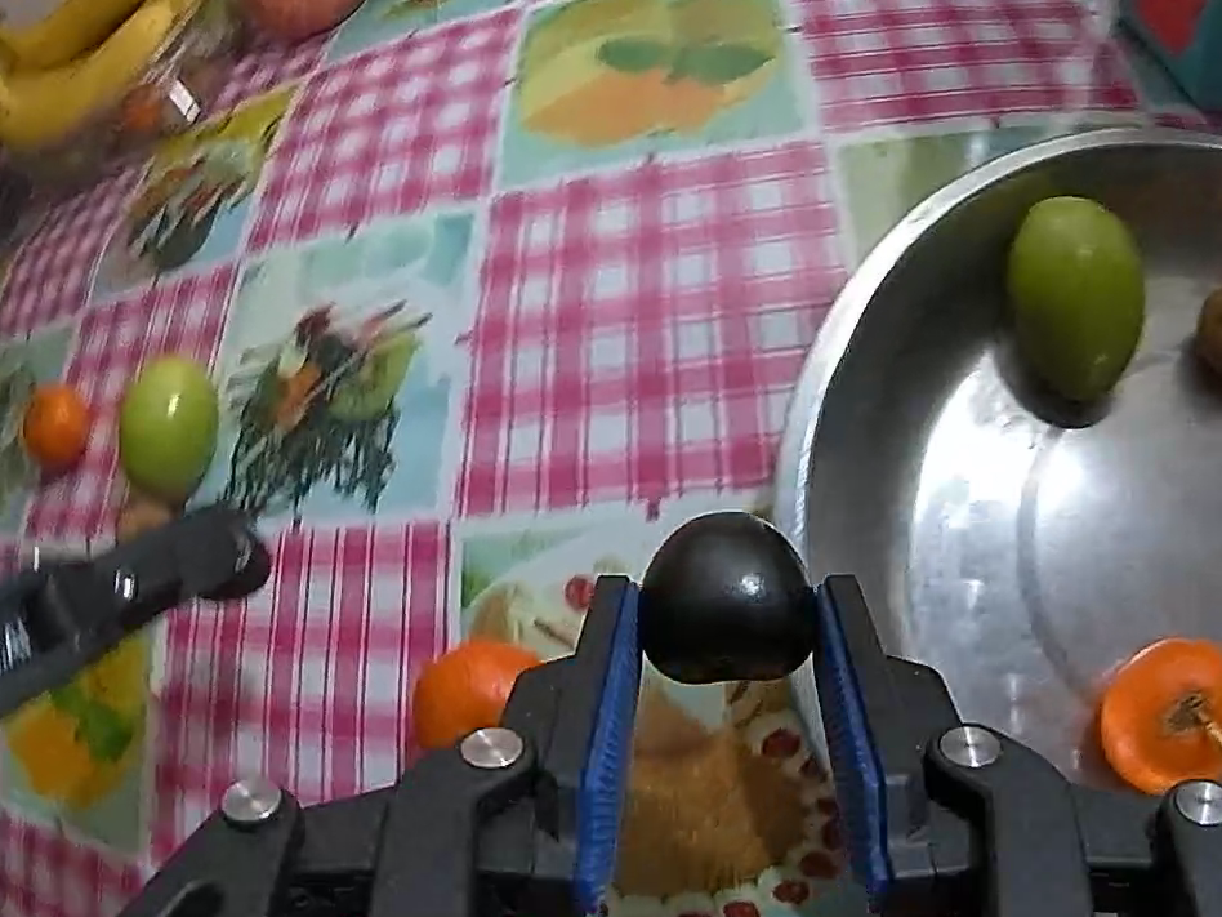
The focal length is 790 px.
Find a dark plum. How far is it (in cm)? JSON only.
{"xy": [730, 601], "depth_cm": 11.0}
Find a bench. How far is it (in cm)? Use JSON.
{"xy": [620, 311], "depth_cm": 24.4}
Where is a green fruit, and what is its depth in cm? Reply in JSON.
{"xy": [1078, 298], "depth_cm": 18.5}
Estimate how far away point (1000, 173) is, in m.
0.20
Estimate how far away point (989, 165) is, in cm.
20.6
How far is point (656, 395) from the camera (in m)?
0.23
